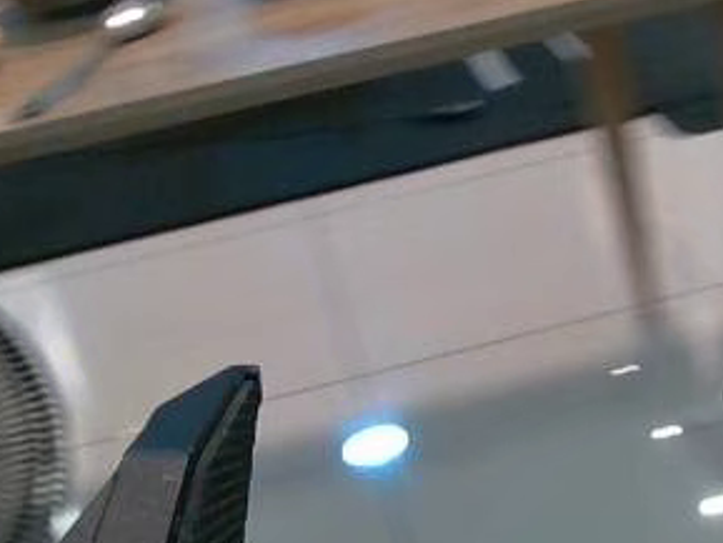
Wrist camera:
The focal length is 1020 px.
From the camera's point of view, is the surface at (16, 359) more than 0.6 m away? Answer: yep
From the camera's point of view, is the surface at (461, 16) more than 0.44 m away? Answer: yep
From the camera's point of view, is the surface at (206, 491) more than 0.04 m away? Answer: yep
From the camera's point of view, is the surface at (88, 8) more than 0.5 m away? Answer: yep
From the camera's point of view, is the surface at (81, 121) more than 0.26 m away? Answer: yep
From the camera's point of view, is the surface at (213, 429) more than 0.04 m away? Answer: yep
